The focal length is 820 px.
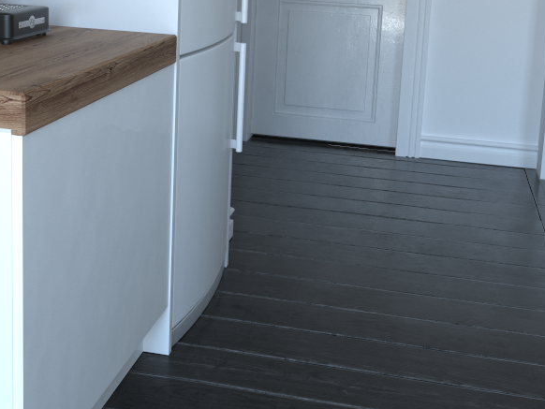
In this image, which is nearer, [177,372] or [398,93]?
[177,372]

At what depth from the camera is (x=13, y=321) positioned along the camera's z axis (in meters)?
1.46

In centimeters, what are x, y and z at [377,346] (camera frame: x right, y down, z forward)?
(30, 39, 244)

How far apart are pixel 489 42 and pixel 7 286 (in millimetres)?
3183

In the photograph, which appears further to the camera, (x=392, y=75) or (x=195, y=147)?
(x=392, y=75)

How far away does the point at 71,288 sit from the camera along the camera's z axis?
64.7 inches

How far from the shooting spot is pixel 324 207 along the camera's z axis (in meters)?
3.52

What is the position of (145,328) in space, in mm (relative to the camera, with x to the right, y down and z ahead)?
(-314, 302, 2130)

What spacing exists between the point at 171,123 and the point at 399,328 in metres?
0.95

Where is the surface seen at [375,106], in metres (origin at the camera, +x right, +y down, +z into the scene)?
(0.54, -0.52, 4.34)

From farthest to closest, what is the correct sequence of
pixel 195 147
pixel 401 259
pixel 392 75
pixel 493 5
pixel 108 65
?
1. pixel 392 75
2. pixel 493 5
3. pixel 401 259
4. pixel 195 147
5. pixel 108 65

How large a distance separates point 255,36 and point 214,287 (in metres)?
2.01

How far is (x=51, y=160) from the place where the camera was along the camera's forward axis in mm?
1473

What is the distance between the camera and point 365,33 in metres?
4.22

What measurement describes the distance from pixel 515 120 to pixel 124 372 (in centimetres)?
266

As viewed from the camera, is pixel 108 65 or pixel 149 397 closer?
pixel 108 65

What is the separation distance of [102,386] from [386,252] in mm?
1458

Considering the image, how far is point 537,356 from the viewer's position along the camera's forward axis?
2.44 m

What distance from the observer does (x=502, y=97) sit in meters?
4.14

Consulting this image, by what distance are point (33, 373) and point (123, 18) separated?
3.07ft

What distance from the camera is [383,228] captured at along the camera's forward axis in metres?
3.32

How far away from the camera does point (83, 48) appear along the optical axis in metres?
1.78

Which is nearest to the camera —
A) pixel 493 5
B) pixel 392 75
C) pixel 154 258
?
pixel 154 258
